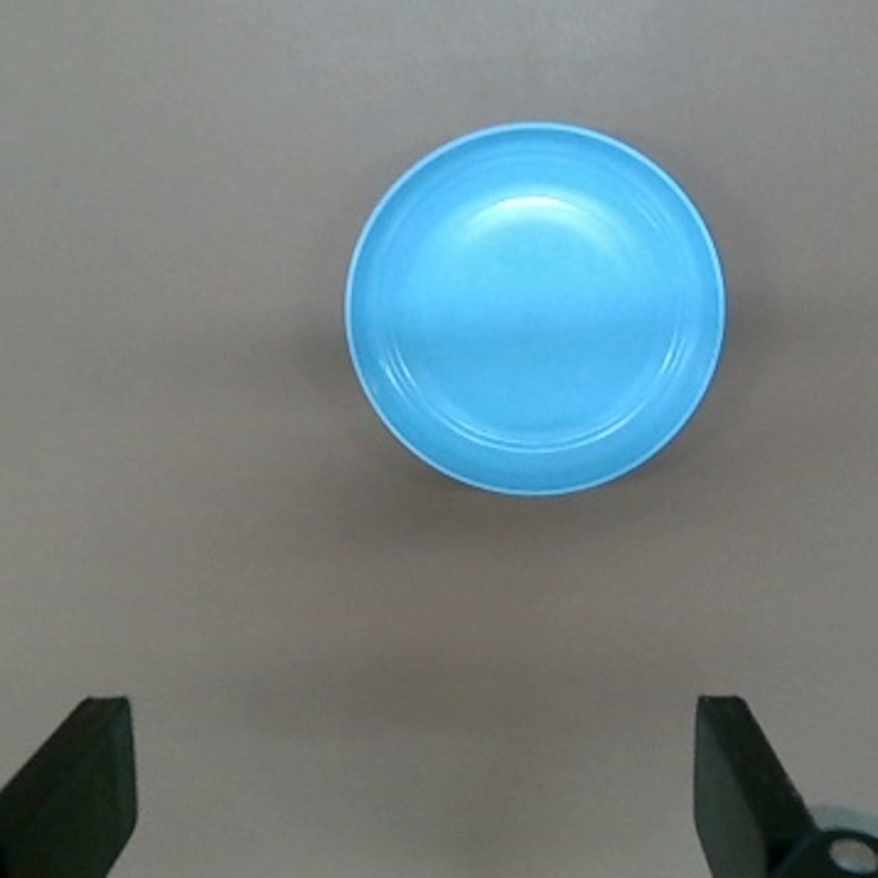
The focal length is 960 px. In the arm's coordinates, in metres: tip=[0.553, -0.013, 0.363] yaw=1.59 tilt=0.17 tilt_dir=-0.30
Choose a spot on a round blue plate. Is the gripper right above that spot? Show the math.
Round blue plate: pixel (537, 298)
Spot straight below the gripper: (494, 304)
Gap right in the picture ≈ 0.022 m
Gap up in the picture ≈ 0.003 m
Picture right, in the arm's axes = (cos(yaw), sin(yaw)) = (cos(1.59), sin(1.59)) = (-0.019, 1.000)
Picture up, in the arm's axes = (-sin(yaw), cos(yaw)) = (-1.000, -0.019)
Move = gap right × picture right + gap up × picture up = 0.022 × (-0.019, 1.000) + 0.003 × (-1.000, -0.019) = (-0.003, 0.022) m
New position = tip + move = (0.553, -0.013) + (-0.003, 0.022) = (0.550, 0.009) m
Distance to move = √((-0.003)² + 0.022²) = 0.022 m
Lined up (within 0.02 m)? 0.022 ≥ 0.02, so no
